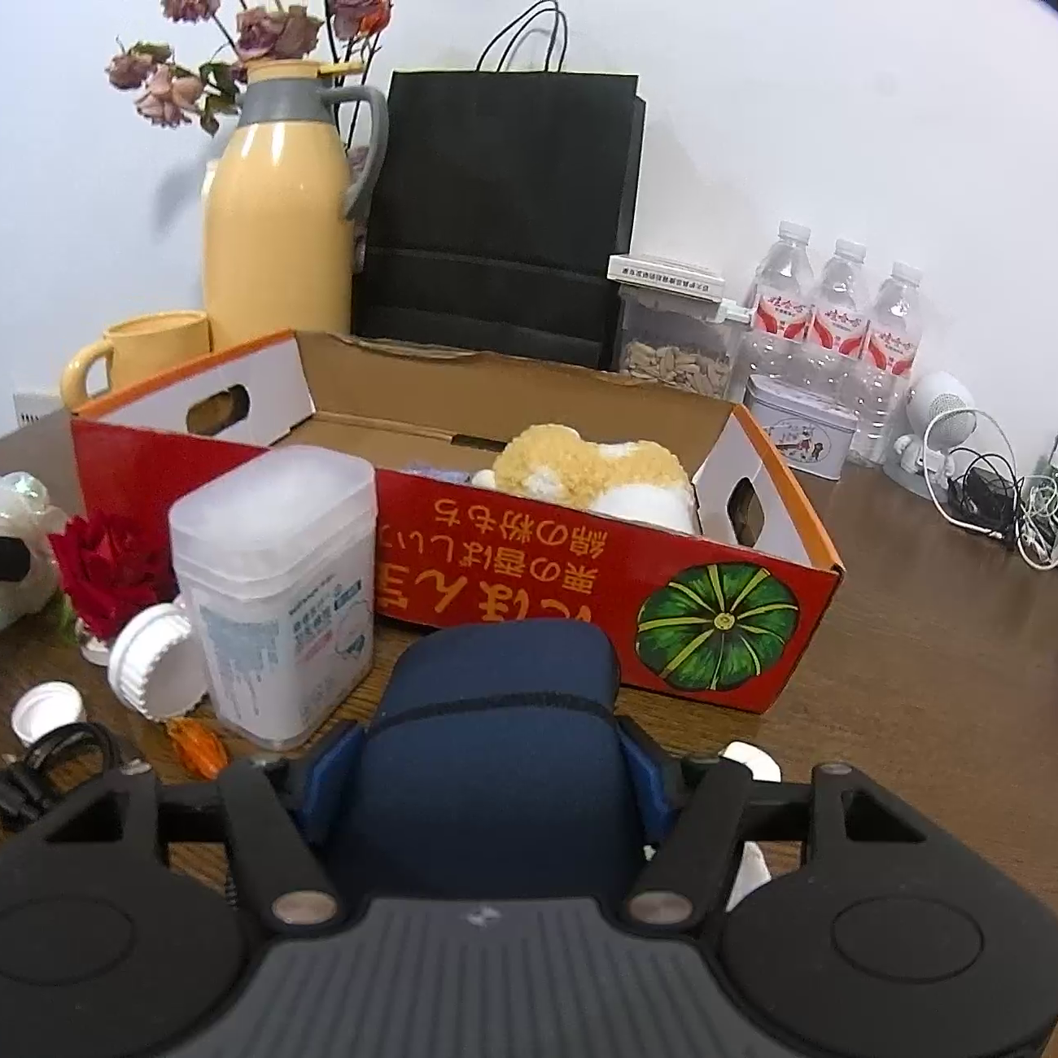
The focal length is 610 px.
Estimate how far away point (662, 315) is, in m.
0.477
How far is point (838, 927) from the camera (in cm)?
4.7
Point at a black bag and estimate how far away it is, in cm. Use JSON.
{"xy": [504, 203], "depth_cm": 48.5}
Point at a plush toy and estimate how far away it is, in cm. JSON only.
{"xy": [639, 479], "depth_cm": 27.8}
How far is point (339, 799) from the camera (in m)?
0.107
